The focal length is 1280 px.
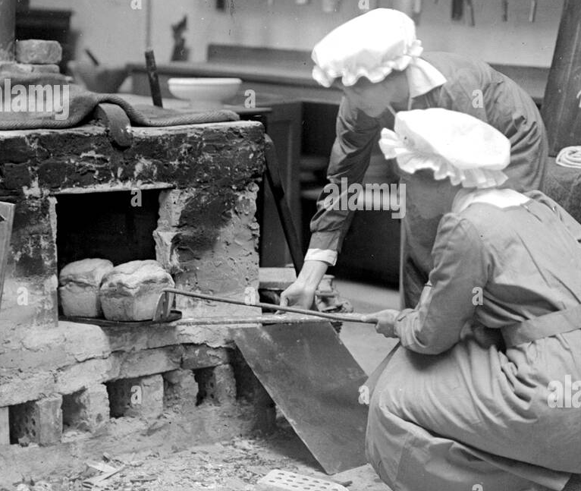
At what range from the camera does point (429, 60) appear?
402 cm

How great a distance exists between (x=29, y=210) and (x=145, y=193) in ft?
1.98

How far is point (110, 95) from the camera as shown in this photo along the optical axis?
4.37 meters

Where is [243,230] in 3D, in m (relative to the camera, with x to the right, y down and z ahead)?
(-0.17, -0.06, 4.71)

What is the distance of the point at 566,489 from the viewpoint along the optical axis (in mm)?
3697

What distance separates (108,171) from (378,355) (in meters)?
1.92

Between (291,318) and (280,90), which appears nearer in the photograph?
(291,318)

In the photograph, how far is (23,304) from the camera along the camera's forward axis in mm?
4160

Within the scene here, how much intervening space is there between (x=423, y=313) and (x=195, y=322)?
1052mm

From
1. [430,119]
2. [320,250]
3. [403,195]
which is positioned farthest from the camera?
[403,195]

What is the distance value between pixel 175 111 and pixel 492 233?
5.47ft

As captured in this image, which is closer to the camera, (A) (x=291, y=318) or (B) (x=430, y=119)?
(B) (x=430, y=119)

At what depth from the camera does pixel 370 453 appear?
388cm

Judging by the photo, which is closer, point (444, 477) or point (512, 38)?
point (444, 477)

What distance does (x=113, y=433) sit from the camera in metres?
4.39

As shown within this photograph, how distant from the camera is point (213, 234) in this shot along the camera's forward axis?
4.64m

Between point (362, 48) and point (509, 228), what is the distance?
713 mm

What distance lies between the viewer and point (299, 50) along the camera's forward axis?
759 centimetres

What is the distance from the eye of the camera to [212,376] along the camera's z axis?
4669 millimetres

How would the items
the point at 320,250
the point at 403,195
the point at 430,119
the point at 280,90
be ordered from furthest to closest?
1. the point at 280,90
2. the point at 403,195
3. the point at 320,250
4. the point at 430,119

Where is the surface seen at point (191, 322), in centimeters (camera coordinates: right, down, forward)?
(-34, 26, 440)

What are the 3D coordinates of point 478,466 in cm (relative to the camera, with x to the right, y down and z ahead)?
(54, 63, 365)

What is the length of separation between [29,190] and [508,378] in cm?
165
